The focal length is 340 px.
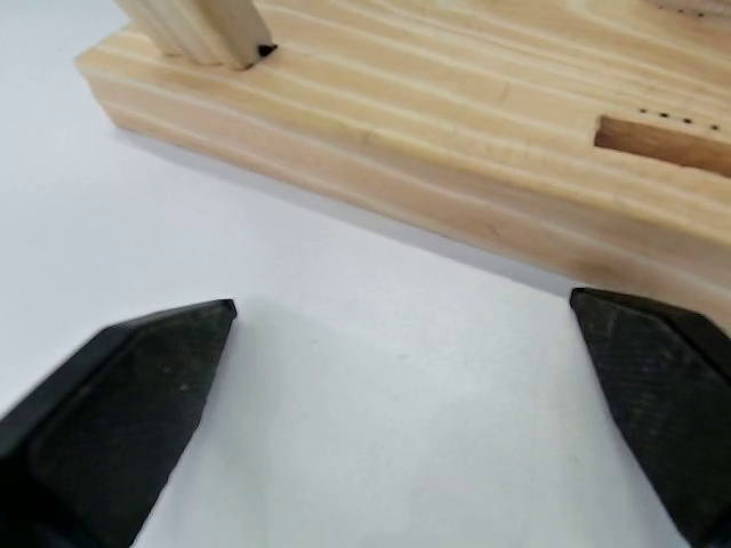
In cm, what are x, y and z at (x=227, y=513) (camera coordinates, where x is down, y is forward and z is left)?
(5.0, 7.8, 3.6)

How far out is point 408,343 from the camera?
9.7 cm

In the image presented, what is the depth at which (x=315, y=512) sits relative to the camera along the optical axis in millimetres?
78

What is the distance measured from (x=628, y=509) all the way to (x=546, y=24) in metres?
0.15

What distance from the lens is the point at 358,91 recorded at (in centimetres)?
10.4

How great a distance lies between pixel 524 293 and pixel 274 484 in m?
0.08

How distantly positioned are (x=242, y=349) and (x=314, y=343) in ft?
0.07

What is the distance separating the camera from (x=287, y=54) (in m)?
0.12

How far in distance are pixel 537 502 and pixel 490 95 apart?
107 mm

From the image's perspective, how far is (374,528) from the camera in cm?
7.6

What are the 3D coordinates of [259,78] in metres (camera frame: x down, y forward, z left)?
(-0.068, 0.111, 0.040)

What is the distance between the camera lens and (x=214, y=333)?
0.09 metres

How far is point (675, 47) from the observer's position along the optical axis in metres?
0.11

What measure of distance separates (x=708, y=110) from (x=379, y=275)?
0.338 ft

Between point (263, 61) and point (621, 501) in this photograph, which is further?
point (263, 61)

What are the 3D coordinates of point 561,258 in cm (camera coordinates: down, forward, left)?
(-0.9, 10.0, -5.0)

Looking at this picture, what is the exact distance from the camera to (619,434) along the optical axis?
8.3 cm

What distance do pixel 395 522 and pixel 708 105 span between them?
0.14 m

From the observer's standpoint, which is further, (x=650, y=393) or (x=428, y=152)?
(x=428, y=152)

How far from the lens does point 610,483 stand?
78 millimetres
